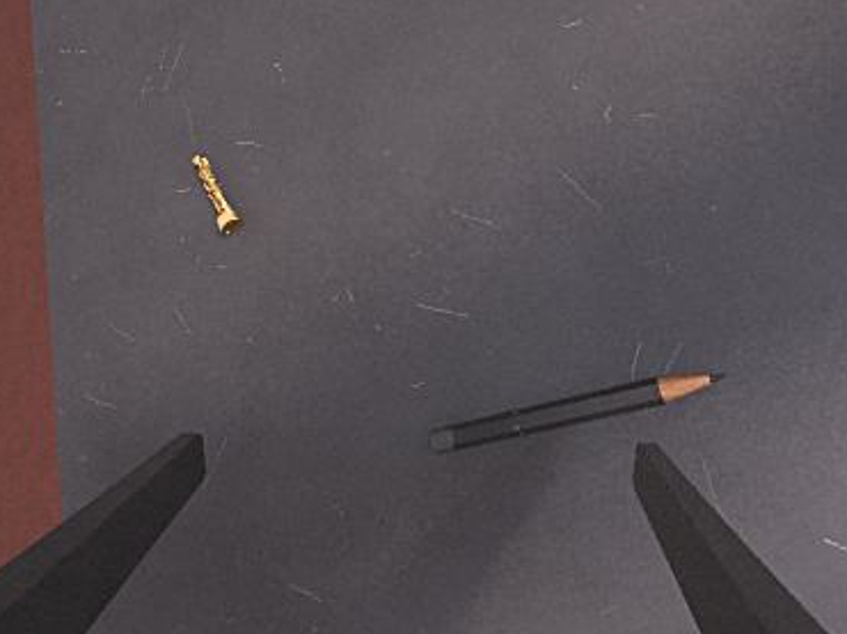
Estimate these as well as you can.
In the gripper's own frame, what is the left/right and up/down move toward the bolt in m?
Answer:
left: 0.09 meters and up: 0.05 meters
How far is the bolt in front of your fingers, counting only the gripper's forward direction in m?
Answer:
0.12 meters
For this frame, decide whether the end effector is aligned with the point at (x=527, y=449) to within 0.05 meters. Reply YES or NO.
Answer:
YES
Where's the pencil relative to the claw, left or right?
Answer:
right
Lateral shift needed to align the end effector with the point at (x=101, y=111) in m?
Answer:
left: 0.16 meters
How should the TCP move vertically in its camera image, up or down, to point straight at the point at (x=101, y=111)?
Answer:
up
